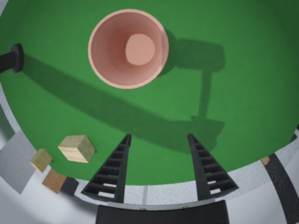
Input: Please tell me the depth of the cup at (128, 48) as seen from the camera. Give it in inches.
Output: 6.0
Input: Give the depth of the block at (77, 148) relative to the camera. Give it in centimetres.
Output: 21.8
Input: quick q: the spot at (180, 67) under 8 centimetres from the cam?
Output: No.
